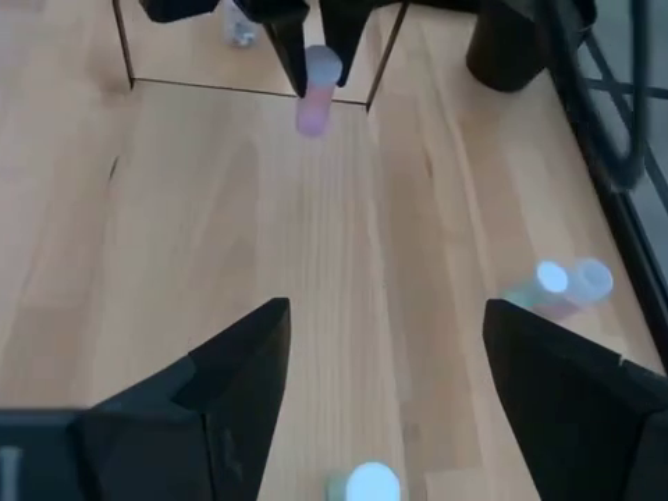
[request] Taking error as where the robot ended minus where it should be, in image x increasing rightward: if it should be at the small bottle at (323,61) but ended at the round whitish cap at (553,277), is the error positive or negative?
[reply] positive
[request] Which one, the round whitish cap at (553,277) or the small bottle at (323,61), is not the rightmost of the two?
[reply] the small bottle
